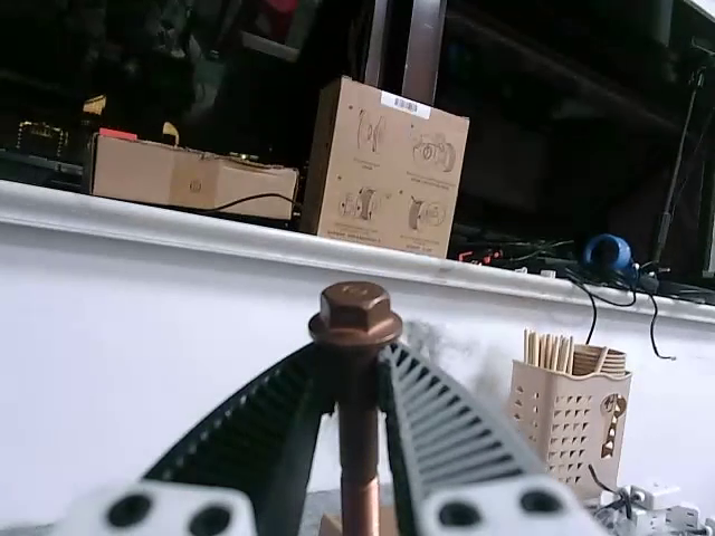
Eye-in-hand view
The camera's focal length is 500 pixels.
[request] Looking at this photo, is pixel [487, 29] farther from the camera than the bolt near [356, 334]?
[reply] Yes
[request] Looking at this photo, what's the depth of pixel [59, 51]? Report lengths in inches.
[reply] It's 19.9 inches away.
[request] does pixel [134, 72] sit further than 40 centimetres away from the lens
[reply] Yes
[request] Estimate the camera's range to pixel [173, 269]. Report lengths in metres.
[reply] Roughly 0.457 metres.
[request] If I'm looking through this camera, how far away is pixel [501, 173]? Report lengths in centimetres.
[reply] The camera is 96.0 centimetres from pixel [501, 173].
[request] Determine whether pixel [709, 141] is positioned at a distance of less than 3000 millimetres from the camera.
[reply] Yes
